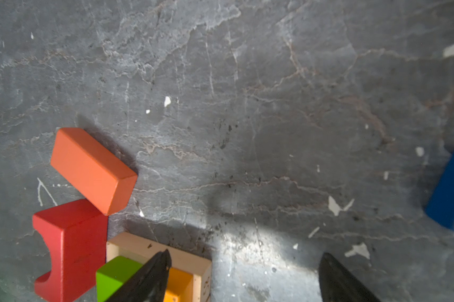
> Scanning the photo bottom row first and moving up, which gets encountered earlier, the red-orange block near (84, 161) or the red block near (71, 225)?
the red block
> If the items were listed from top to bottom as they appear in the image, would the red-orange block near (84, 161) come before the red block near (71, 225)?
yes
